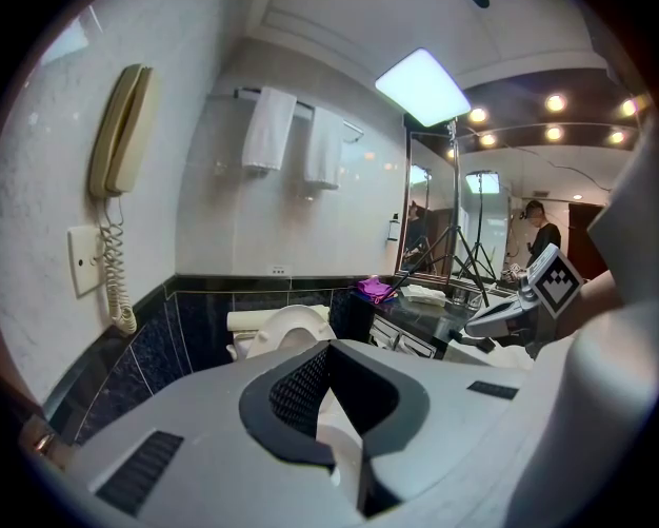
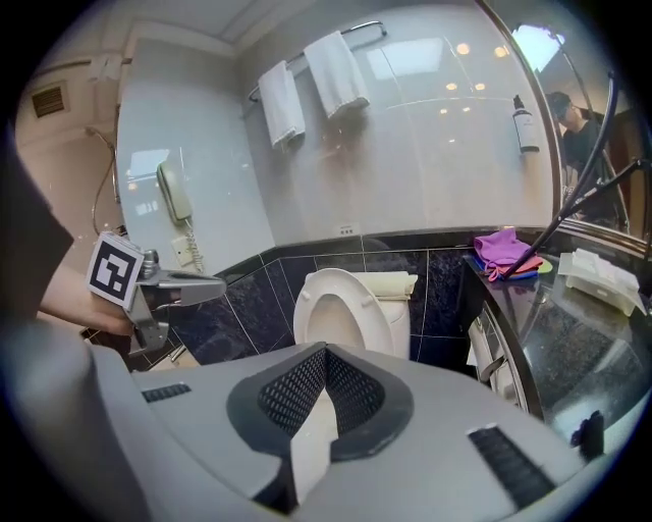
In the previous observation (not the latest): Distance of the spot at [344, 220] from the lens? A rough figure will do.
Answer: The camera is 767 millimeters from the spot at [344, 220].
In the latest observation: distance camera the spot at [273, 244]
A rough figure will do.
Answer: About 778 millimeters.
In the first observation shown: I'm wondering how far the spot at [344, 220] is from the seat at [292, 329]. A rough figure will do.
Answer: Somewhere around 546 millimeters.
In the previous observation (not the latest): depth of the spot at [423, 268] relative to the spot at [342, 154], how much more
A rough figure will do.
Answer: The spot at [423, 268] sits 318 millimeters further back.
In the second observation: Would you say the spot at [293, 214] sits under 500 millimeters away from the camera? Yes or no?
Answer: no
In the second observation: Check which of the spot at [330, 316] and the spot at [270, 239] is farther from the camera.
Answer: The spot at [270, 239] is further.
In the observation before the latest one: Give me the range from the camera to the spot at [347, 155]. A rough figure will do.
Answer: 705 millimeters, roughly.
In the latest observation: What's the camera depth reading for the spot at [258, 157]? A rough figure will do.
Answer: Around 610 millimeters.
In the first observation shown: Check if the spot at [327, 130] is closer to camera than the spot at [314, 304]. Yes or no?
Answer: yes
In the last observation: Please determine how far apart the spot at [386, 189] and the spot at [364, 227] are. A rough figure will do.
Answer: About 154 millimeters, straight-line.
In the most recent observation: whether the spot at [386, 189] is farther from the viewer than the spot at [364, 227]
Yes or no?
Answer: no
